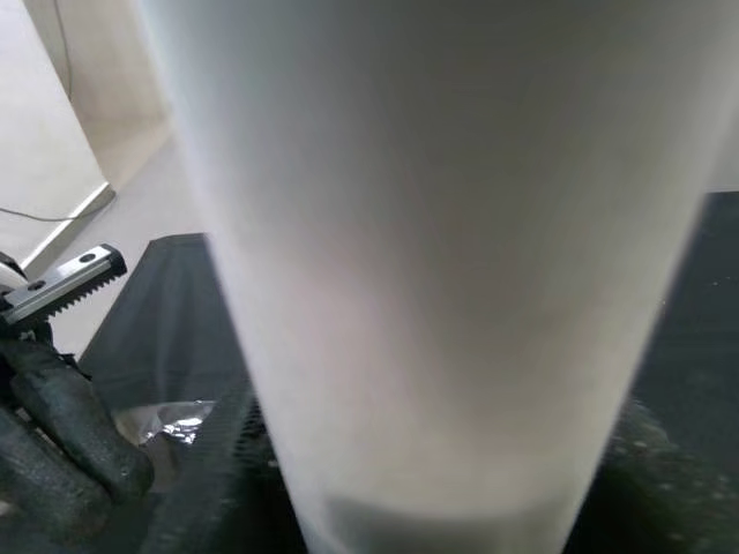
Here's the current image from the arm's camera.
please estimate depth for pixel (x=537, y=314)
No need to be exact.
~5 centimetres
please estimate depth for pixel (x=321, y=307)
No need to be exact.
~5 centimetres
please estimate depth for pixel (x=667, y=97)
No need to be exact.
~4 centimetres
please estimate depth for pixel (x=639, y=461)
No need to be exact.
~6 centimetres
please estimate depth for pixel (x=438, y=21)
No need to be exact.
~4 centimetres
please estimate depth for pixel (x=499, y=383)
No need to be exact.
~5 centimetres
